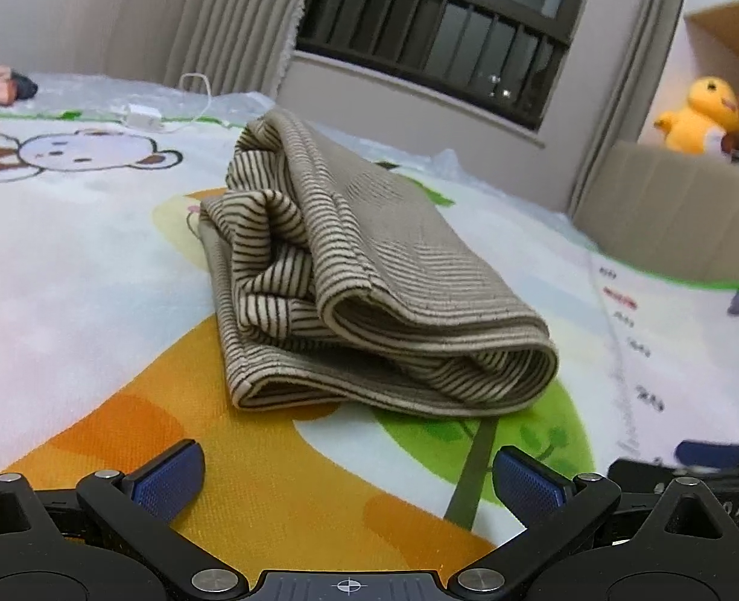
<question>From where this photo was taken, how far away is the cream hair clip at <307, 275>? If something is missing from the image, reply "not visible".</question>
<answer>not visible</answer>
